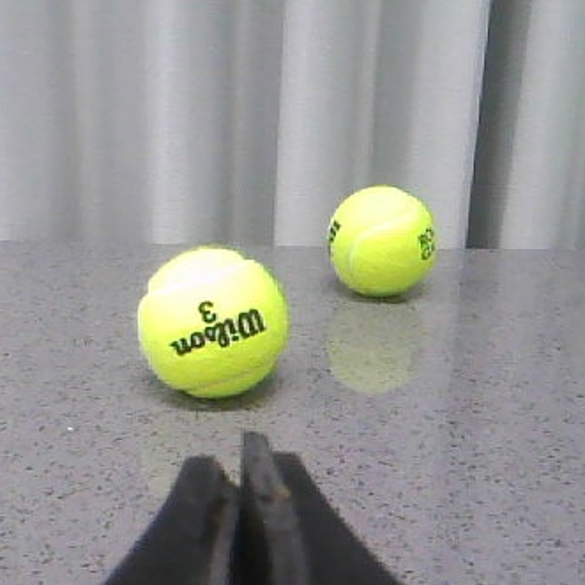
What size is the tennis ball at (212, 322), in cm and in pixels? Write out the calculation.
Physical size ≈ 6.5 cm
Edges: (138, 322), (287, 322)
Size in the image = 287 − 138 = 149 px
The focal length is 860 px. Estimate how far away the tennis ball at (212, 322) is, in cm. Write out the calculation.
Depth = focal length × physical size ÷ size in the image = 860 × 6.5 ÷ 149 = 37.5 cm
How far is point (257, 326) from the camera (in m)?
0.372
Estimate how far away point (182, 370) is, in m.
0.372
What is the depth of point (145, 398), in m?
0.397
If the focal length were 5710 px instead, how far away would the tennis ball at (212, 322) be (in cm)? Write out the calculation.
Depth = focal length × physical size ÷ size in the image = 5710 × 6.5 ÷ 149 = 249.1 cm
